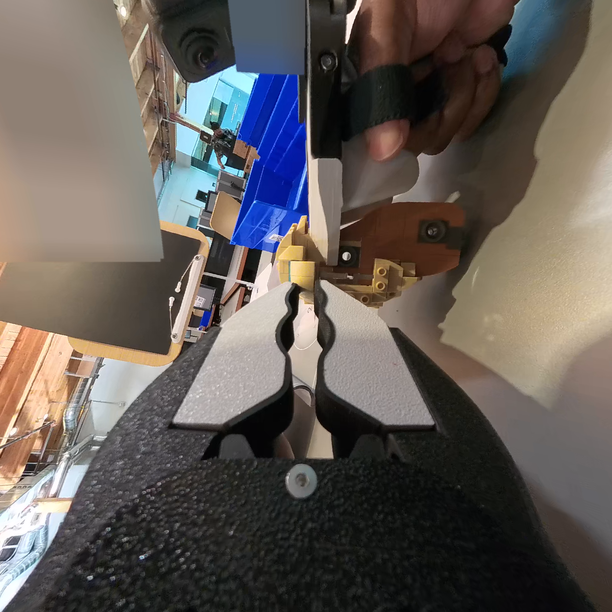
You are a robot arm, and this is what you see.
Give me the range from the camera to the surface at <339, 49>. Looking through the camera, the surface at <339, 49> is about 111 millimeters away.
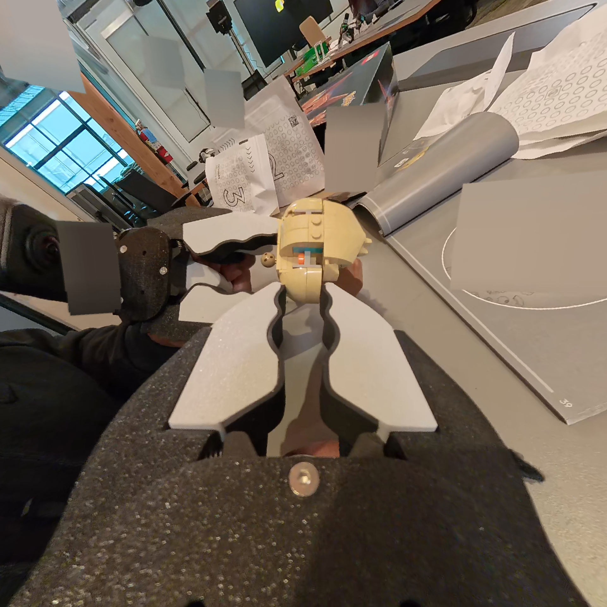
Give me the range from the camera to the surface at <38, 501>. Looking through the camera, the surface at <38, 501> is about 168 millimeters away.
